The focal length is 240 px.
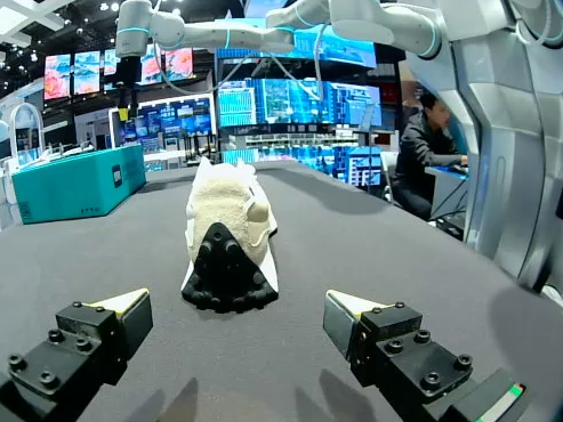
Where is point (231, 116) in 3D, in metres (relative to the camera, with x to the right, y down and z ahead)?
(-0.510, -0.993, 2.369)

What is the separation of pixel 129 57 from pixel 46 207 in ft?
1.496

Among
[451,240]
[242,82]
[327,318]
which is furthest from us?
[242,82]

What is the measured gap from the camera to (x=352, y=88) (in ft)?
8.130

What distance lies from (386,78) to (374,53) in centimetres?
189.3

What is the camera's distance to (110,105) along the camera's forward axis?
12.486 ft

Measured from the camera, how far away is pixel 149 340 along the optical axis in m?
0.152

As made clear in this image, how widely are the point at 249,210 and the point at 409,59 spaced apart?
0.677 meters

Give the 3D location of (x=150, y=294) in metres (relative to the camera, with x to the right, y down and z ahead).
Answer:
(-0.131, 0.087, 0.208)

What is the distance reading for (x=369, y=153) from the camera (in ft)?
9.000

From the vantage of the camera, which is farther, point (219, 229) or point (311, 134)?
point (311, 134)

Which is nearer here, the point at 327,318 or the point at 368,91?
the point at 327,318

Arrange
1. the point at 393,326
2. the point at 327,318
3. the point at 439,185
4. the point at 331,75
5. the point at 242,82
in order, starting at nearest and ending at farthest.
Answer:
the point at 393,326, the point at 327,318, the point at 439,185, the point at 242,82, the point at 331,75

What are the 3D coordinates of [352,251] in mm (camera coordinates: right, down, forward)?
(92, 52, 299)

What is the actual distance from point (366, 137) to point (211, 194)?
291.2 centimetres

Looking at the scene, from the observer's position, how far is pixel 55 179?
1.177 ft

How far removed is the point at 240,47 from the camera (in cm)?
66.8

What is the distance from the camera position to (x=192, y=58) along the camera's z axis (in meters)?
4.200

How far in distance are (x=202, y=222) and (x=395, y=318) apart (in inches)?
5.84

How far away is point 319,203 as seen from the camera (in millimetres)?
494

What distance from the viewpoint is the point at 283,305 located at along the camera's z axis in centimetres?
20.8

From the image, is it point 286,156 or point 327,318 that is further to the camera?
point 286,156

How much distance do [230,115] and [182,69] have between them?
310.7 centimetres
